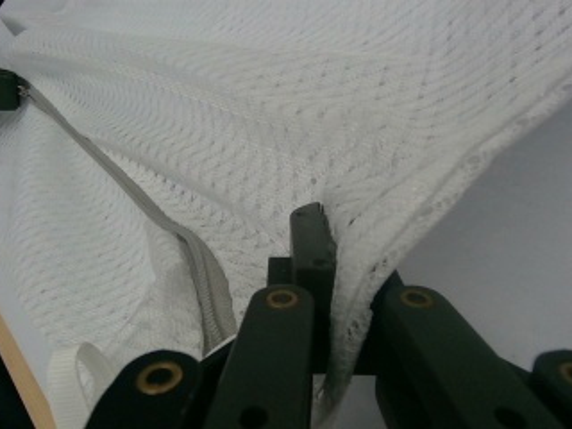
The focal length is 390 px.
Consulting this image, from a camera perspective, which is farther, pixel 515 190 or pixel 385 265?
pixel 515 190

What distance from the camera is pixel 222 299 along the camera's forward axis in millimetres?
150

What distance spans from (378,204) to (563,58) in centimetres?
6.1

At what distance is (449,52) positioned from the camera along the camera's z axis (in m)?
0.138

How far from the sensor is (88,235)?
203 mm

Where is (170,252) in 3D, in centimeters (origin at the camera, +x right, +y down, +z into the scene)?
(-4.9, 1.6, 16.7)

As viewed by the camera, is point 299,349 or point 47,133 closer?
point 299,349

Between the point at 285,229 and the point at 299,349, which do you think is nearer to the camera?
the point at 299,349

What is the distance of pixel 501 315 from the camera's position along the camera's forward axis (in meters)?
0.119

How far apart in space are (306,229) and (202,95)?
128mm

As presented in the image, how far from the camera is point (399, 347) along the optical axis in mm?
63

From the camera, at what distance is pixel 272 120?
6.65 inches

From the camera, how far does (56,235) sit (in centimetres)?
21.0

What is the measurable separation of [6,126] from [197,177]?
0.677ft

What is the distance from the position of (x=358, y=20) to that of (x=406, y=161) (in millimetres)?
99

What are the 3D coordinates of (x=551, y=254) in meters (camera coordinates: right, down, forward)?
(0.081, 0.012, 0.117)

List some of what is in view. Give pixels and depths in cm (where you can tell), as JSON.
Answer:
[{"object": "zipper", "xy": [129, 186], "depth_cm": 20.1}, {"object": "mesh", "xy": [290, 115]}]

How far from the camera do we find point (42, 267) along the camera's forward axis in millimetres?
202
